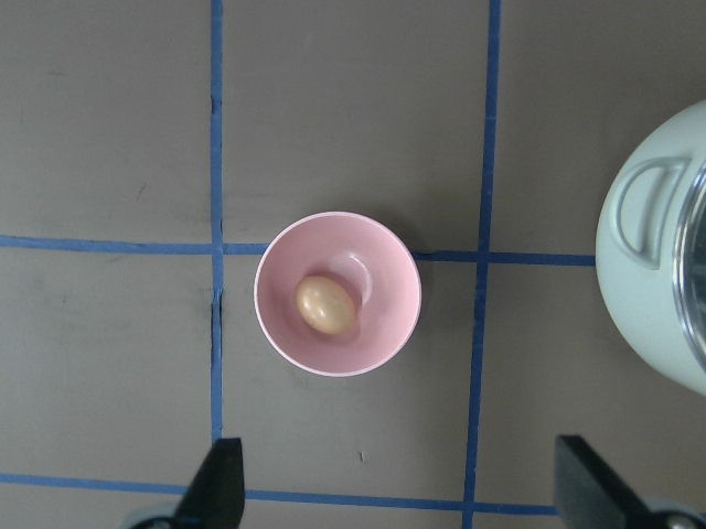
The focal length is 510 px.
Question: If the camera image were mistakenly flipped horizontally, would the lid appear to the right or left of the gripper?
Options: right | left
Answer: left

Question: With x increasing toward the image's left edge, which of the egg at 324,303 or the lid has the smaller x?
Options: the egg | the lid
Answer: the lid

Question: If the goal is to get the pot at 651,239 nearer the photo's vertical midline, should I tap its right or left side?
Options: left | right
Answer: right

